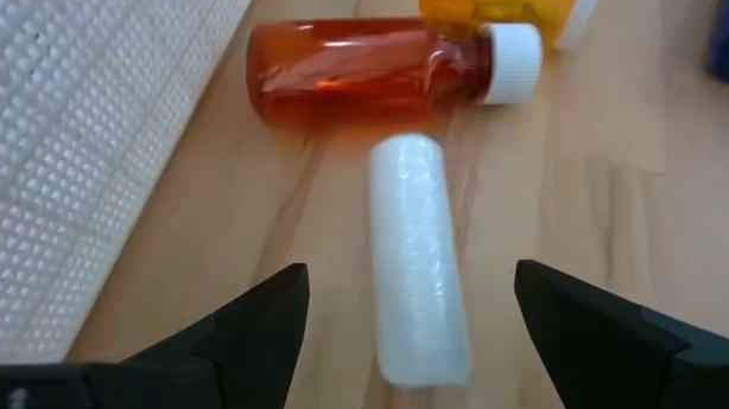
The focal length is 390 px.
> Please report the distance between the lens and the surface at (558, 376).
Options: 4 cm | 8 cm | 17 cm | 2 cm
8 cm
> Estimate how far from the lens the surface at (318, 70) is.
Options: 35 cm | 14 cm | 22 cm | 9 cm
14 cm
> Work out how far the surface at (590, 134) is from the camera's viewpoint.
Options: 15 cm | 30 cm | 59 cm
15 cm
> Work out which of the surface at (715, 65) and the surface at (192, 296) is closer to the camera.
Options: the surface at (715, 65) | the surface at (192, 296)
the surface at (192, 296)
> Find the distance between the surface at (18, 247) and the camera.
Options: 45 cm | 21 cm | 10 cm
10 cm
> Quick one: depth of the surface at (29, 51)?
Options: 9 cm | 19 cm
9 cm
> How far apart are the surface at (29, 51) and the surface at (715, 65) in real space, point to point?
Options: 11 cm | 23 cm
23 cm
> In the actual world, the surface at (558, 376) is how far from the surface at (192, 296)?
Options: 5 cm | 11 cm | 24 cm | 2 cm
11 cm
